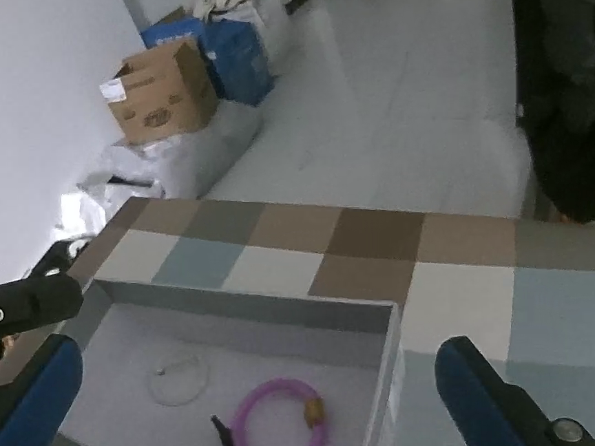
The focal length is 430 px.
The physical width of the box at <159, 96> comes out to 29.1 centimeters.
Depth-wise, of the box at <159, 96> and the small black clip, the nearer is the small black clip.
